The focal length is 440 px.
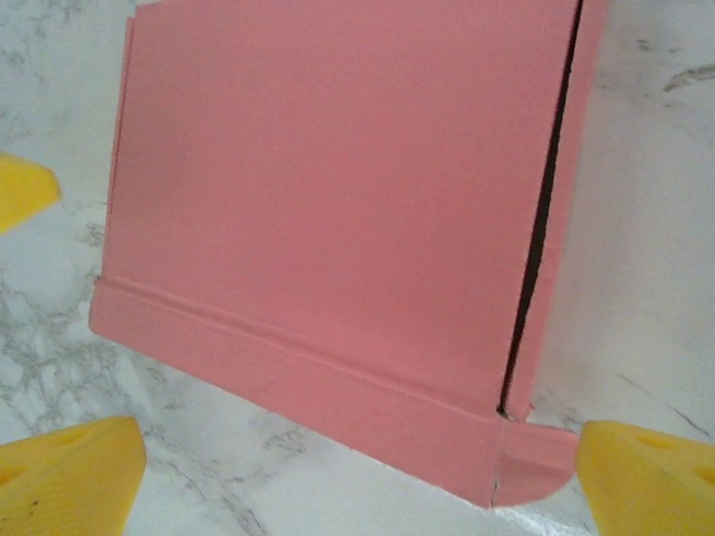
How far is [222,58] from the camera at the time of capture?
17.5 centimetres

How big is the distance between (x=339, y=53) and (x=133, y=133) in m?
0.112

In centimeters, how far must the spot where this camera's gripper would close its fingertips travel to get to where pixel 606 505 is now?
4.9

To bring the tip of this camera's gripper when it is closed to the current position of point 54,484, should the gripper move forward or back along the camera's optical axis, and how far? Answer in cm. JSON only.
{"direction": "back", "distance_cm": 2.5}

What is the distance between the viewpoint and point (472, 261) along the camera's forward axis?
0.126 metres

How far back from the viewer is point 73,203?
28.1 centimetres

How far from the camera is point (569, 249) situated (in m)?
0.138

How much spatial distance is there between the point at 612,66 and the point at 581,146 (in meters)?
0.025

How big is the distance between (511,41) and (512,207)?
0.151 ft

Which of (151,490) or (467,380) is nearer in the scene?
(467,380)

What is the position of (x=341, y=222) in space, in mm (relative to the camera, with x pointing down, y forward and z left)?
(-16, 148, 5)

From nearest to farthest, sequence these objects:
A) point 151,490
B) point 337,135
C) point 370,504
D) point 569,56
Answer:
point 569,56 < point 337,135 < point 370,504 < point 151,490

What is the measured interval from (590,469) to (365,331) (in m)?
0.073

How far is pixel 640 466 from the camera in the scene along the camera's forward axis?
73 millimetres

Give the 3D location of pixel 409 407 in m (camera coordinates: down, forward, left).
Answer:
(0.041, 0.134, -0.016)

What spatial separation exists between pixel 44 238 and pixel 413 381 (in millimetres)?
291

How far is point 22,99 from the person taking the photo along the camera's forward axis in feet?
1.032

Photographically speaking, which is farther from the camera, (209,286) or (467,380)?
(209,286)

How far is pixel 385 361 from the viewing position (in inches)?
5.43

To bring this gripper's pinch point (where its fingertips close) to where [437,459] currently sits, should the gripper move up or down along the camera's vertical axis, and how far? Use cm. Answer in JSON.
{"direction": "down", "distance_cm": 1.9}

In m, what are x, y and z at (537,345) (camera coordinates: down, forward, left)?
(0.020, 0.121, -0.050)

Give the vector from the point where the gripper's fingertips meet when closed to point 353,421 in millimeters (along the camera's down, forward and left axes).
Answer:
(13, 50, 2)

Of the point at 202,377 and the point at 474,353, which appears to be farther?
the point at 202,377

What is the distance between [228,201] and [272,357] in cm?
6.4

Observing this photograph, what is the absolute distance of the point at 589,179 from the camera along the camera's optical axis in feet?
0.444

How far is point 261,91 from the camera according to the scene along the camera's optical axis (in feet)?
0.542

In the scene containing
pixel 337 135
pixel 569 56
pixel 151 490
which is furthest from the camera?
pixel 151 490
